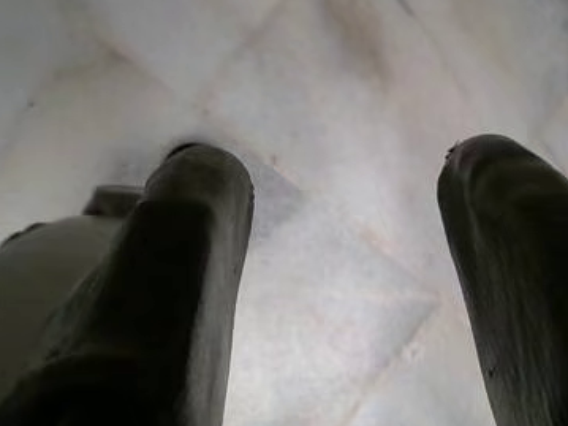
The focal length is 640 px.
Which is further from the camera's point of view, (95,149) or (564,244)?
(95,149)

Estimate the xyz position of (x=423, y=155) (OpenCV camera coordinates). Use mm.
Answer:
(138, -58, 626)

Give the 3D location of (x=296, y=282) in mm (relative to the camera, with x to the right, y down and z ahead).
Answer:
(12, 67, 631)

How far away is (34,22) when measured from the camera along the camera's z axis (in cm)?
56.8

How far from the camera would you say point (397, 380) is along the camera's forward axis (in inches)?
25.92

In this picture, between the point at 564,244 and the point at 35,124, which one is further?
the point at 35,124

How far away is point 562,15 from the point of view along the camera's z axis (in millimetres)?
617

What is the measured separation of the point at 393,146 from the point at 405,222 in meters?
0.077

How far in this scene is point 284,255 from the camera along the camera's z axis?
626 mm

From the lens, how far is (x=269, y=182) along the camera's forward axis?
61.4 centimetres

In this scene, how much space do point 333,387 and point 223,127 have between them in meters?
0.284

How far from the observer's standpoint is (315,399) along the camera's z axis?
65.2 centimetres

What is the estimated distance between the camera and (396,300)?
64.5cm

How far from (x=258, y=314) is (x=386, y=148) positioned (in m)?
0.206

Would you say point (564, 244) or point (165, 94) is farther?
point (165, 94)

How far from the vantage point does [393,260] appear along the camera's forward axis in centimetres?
63.9

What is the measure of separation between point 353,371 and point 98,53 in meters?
0.393

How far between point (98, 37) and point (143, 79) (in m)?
0.052

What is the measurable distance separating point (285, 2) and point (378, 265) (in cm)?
26.9

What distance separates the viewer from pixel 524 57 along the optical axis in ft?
2.035

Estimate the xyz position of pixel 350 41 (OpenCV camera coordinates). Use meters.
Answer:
(0.063, -0.164, 0.601)
